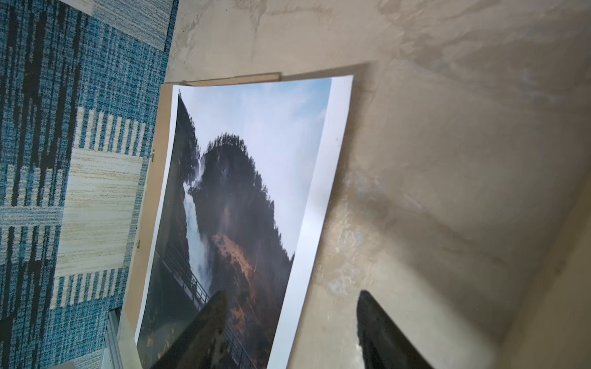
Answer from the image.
What's the camera's distance to point (185, 81) (mm)? Roughly is fine. Say it as you would aloud. -> three hundred seventeen millimetres
Quick one: how much further out is point (331, 125) than point (490, 175) (mm)? Roughly is fine. Say it as you would aloud. -> forty-eight millimetres
Please tell me whether point (458, 330) or point (237, 138) is farther from the camera. -> point (237, 138)
For this image, determine the depth of point (354, 62). Report lengths in mm. Roughly is fine. Say it as you would aloud. -> one hundred forty millimetres
Camera distance of point (257, 18) (mm)? Roughly is fine. Say it as you would aloud. -> two hundred eleven millimetres
